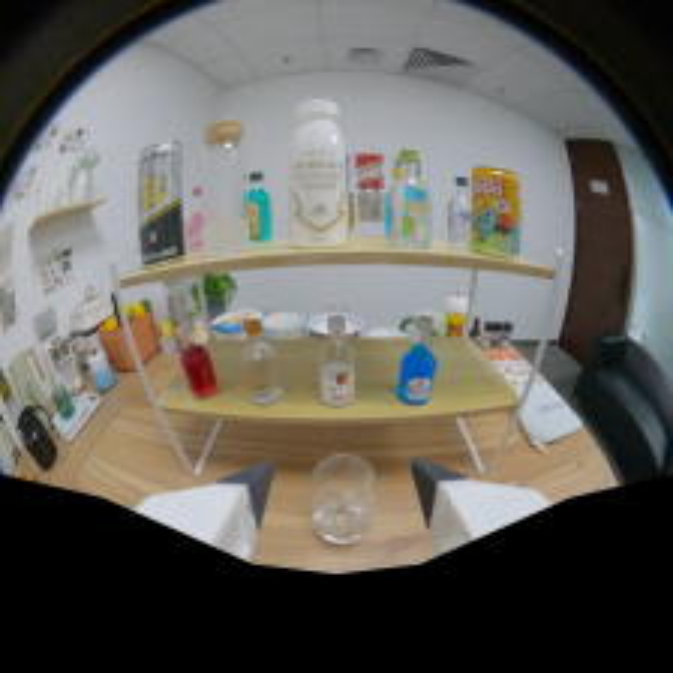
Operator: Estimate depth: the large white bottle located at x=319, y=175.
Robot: Roughly 18.5 cm from the viewpoint.
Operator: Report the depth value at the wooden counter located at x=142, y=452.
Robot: I'd estimate 36.9 cm.
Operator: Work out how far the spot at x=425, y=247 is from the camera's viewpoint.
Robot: Somewhere near 21.8 cm.
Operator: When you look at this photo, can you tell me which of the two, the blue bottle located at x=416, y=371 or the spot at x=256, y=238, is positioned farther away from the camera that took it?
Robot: That's the spot at x=256, y=238.
